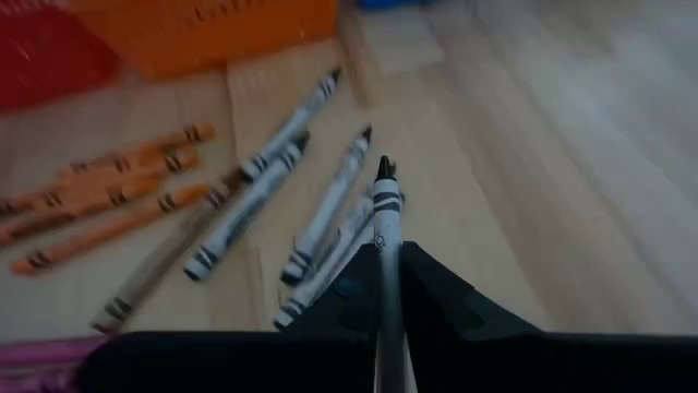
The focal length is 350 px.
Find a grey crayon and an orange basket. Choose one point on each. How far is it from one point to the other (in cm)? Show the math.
Grey crayon: at (253, 168), depth: about 17.8 cm
Orange basket: at (172, 36), depth: about 20.0 cm
Offset in the image plane: about 9.3 cm
Depth offset = 20.0 - 17.8 = 2.2 cm
Total distance = sqrt(offset in the image plane^2 + depth offset^2) = sqrt(9.3^2 + 2.2^2) = 9.6 cm
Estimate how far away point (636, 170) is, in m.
0.168
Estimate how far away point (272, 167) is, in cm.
17.6
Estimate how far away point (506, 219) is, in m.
0.159
